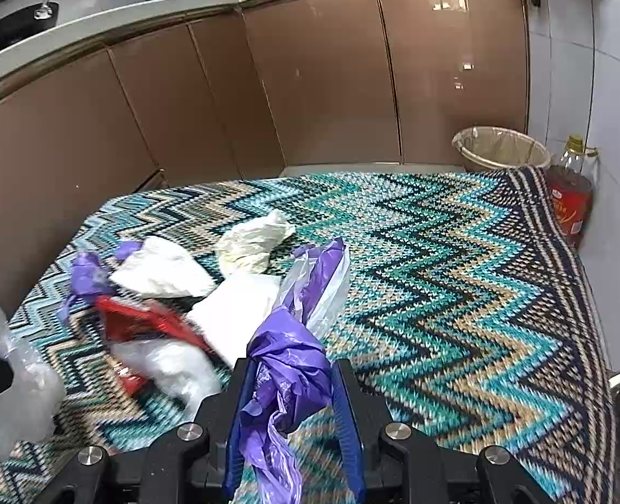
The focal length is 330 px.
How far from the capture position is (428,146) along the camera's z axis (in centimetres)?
106.4

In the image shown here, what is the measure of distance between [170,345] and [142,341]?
1.9 centimetres

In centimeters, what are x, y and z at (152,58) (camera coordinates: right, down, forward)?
(-33.8, -44.0, 59.4)

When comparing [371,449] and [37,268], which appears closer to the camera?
[371,449]

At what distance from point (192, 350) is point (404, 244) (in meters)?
0.176

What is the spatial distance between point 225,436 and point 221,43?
1.032m

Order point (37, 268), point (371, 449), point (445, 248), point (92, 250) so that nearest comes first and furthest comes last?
point (371, 449) → point (445, 248) → point (92, 250) → point (37, 268)

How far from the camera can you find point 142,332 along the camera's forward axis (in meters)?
0.188

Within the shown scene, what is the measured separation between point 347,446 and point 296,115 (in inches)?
46.39

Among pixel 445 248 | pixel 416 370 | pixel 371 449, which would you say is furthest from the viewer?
pixel 445 248

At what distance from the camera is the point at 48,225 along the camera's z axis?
0.417 m

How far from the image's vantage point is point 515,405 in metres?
0.143

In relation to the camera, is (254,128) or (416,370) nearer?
(416,370)

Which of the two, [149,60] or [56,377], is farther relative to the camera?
[149,60]

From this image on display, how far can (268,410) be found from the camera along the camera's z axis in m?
0.101

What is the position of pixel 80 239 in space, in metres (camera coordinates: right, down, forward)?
(-0.327, -0.025, 0.397)

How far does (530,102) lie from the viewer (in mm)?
818

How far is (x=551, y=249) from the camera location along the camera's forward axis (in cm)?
21.5

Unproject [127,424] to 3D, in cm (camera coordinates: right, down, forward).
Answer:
(-12.3, 11.4, 17.9)

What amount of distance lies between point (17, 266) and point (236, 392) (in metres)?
0.499

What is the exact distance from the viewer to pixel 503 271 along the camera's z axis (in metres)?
0.215

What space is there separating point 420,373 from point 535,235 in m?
0.159

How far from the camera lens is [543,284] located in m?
0.197
